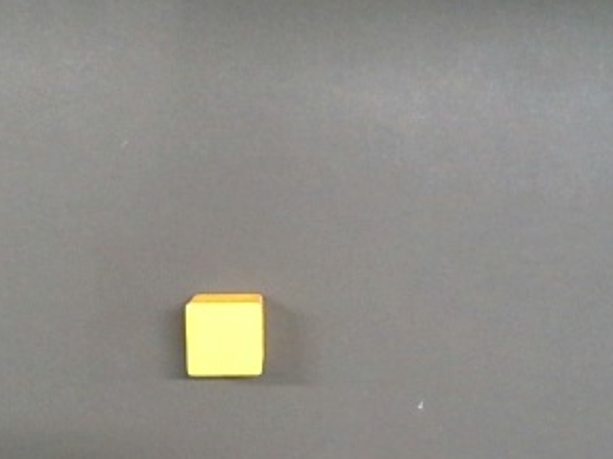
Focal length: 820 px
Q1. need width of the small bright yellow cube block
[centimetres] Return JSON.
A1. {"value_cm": 5.1}

